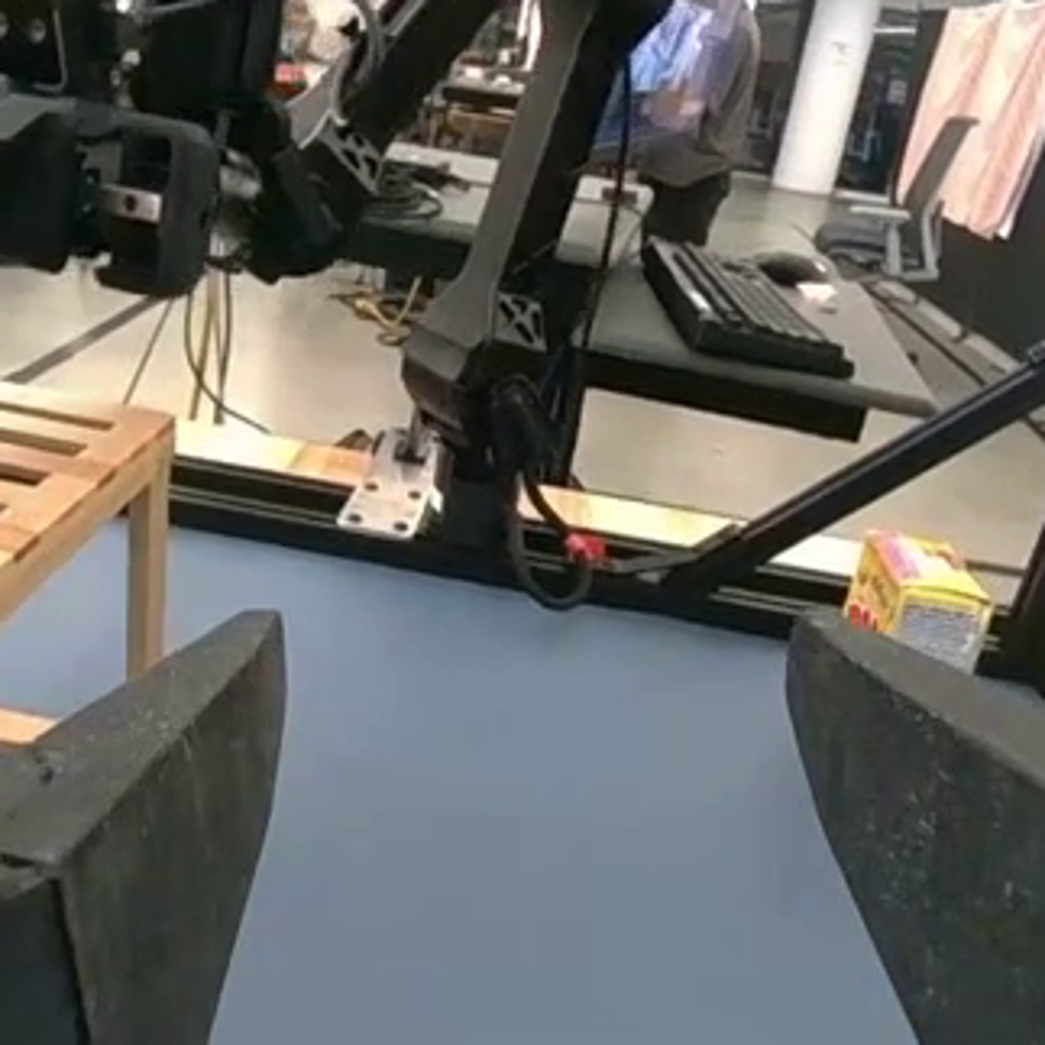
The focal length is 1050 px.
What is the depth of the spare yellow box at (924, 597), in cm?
51.1
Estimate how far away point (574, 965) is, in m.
0.405
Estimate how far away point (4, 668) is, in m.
0.519
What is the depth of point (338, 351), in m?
3.426
